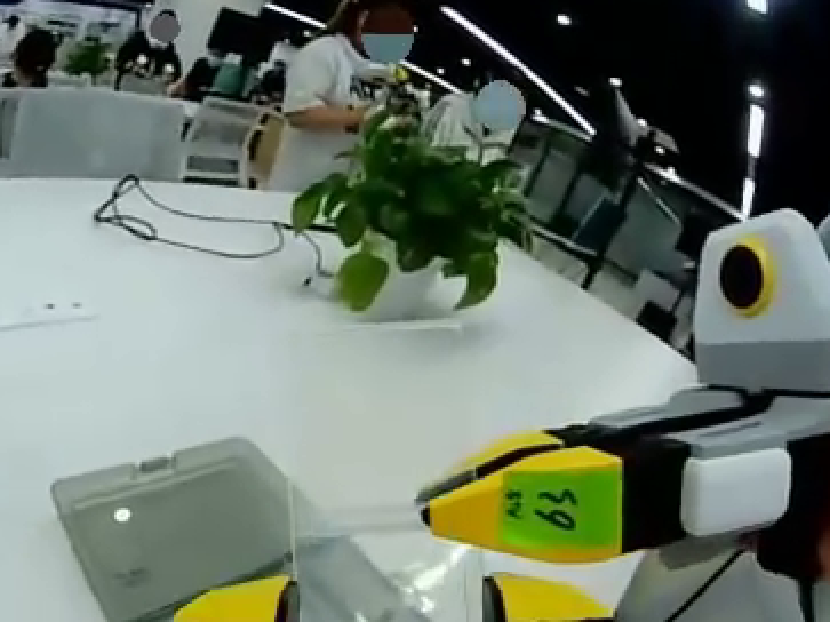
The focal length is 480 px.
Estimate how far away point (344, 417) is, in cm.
49.2
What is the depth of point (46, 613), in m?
0.203
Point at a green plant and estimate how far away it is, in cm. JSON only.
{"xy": [444, 209], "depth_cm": 60.7}
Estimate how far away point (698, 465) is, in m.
0.097
